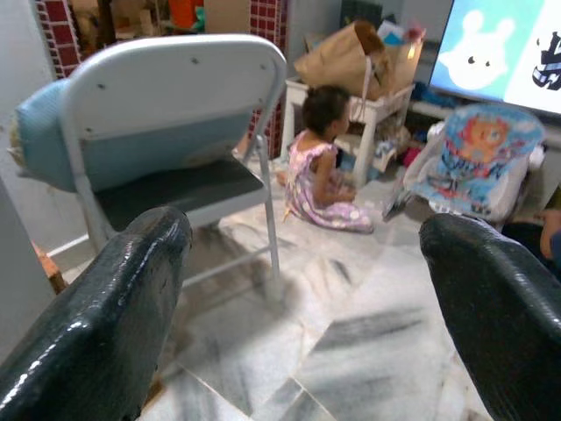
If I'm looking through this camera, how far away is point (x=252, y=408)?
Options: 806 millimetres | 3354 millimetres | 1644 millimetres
806 millimetres

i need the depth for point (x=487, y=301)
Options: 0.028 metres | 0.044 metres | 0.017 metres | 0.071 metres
0.071 metres

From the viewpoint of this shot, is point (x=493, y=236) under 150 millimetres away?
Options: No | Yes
Yes

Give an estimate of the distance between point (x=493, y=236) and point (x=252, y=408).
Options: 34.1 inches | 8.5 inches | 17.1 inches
34.1 inches

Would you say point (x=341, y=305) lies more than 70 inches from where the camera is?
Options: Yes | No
No

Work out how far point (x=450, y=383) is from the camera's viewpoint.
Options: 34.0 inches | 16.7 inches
34.0 inches

